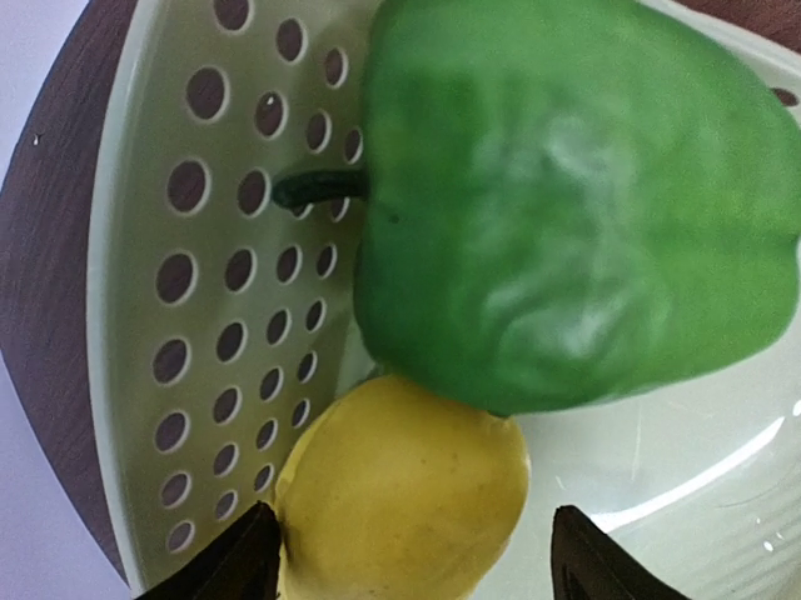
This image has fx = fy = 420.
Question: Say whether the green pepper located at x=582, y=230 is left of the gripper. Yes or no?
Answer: no

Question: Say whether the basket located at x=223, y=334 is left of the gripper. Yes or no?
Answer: yes

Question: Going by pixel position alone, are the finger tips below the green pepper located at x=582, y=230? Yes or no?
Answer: Yes.

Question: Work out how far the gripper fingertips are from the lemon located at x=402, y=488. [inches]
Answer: Close to 1.0 in.

